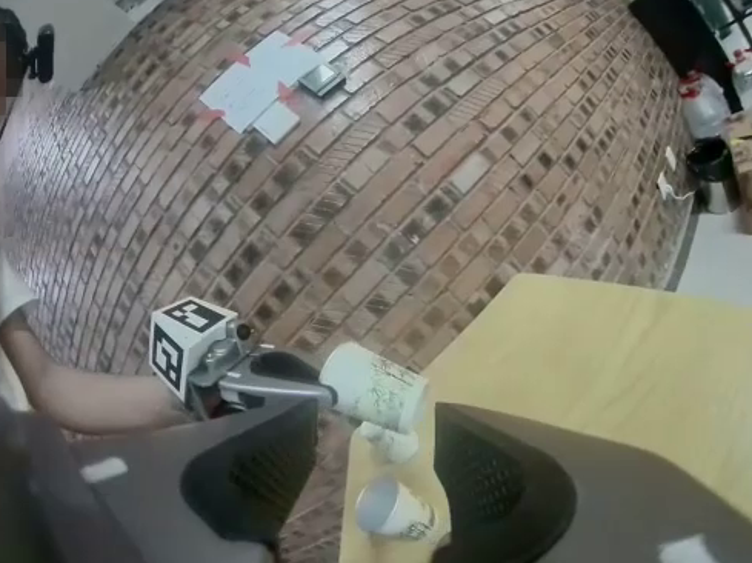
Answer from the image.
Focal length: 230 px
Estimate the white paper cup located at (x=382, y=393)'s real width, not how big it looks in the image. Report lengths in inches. 2.3 inches
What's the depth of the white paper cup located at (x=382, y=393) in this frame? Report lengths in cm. 19.3 centimeters
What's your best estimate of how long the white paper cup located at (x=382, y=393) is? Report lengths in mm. 93 millimeters
